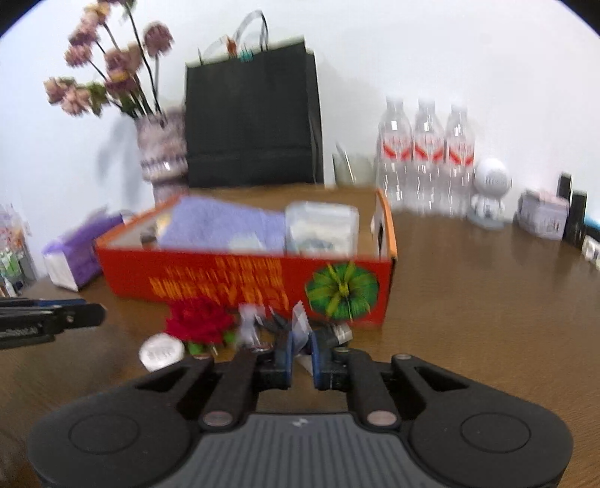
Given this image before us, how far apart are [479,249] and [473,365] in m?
0.247

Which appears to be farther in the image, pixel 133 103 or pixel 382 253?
pixel 133 103

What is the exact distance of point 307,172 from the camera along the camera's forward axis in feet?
1.447

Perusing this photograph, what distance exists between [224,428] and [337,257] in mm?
164

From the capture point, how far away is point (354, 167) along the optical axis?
20.12 inches

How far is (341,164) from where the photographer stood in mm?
509

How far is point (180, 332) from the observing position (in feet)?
0.680

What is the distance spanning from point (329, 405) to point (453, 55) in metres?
0.610

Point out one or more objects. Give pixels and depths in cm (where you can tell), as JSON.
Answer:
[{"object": "lavender cloth", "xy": [221, 227], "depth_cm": 31.3}, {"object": "clear plastic container", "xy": [323, 225]}, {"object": "small clear plastic packet", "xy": [300, 327]}, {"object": "brown table", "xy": [469, 300], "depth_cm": 25.5}]

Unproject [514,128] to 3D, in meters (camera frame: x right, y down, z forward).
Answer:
(0.441, -0.294, 0.391)

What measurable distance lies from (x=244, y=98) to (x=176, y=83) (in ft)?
0.867

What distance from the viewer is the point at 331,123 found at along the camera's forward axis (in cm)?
49.6

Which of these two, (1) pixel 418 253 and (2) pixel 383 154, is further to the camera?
(2) pixel 383 154

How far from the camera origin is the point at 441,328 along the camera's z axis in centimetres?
22.4

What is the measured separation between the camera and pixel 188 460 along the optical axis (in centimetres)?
4.0

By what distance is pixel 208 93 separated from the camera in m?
0.417

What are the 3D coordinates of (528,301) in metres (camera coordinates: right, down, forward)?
(0.263, 0.036, 0.241)

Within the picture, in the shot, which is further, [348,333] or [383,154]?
[383,154]
